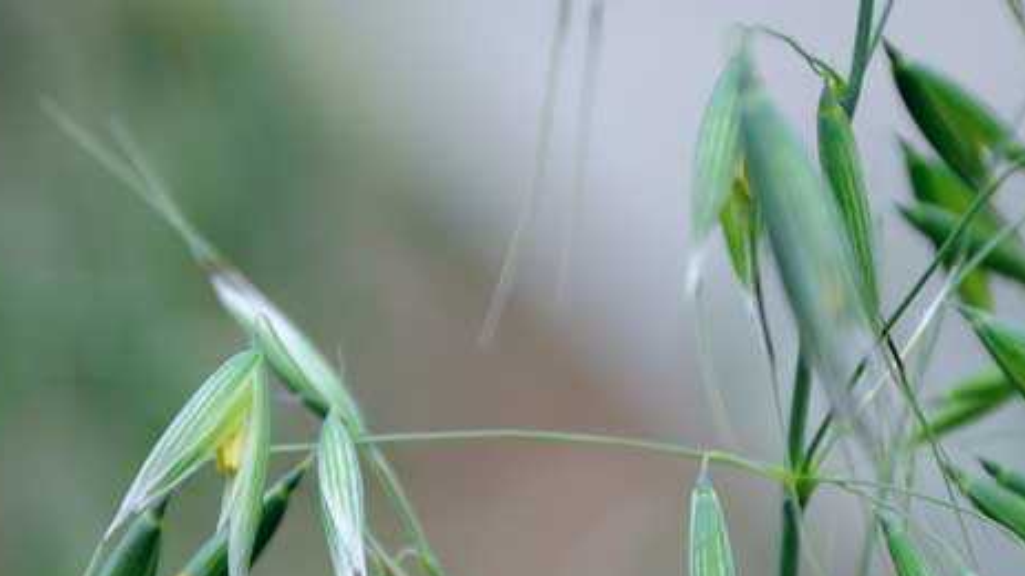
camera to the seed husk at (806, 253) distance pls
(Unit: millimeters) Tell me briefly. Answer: From the viewpoint of this photo, the seed husk at (806, 253) is 195 mm away.
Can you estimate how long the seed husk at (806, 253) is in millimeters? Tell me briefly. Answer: Lengthwise, the seed husk at (806, 253) comes in at around 25 mm.
